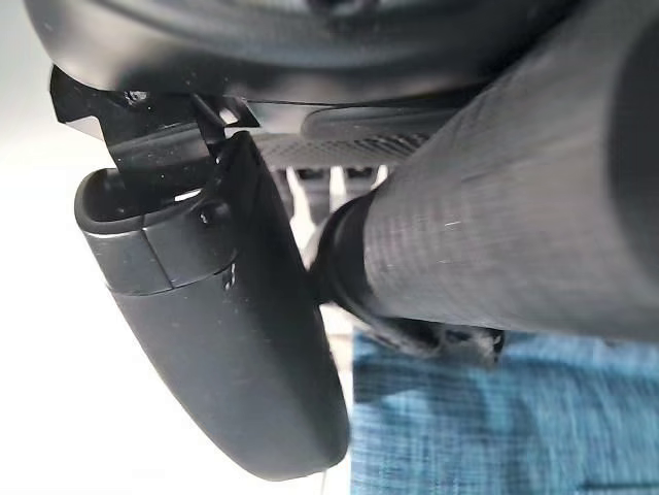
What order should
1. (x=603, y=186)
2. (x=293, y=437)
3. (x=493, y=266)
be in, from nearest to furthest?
1. (x=603, y=186)
2. (x=493, y=266)
3. (x=293, y=437)

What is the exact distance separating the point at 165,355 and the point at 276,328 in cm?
2.7

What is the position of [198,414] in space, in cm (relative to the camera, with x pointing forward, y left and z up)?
(8.4, 3.5, -4.3)

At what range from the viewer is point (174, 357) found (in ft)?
0.240

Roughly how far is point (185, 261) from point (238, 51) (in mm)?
38

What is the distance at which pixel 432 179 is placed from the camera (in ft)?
0.247

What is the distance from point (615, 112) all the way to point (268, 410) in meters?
0.099

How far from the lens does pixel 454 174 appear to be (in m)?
0.068

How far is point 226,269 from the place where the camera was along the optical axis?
0.209 ft

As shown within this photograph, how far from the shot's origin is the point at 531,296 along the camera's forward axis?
6.4 cm

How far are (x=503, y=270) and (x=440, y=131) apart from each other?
33mm

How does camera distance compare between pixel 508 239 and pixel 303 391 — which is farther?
pixel 303 391

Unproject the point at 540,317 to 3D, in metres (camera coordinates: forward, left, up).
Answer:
(0.067, -0.046, -0.013)

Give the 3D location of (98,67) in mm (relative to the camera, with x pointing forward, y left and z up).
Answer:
(51, 39, 32)

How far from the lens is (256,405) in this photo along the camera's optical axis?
8.6 centimetres

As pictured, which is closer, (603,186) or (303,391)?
(603,186)

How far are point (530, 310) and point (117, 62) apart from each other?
9.1cm

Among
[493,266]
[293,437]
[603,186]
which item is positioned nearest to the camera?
[603,186]

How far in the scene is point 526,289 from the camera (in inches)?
2.49

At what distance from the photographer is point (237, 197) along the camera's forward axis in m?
0.064

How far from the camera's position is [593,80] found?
0.048 m

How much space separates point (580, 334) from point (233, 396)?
83 millimetres

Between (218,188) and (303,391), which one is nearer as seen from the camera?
(218,188)
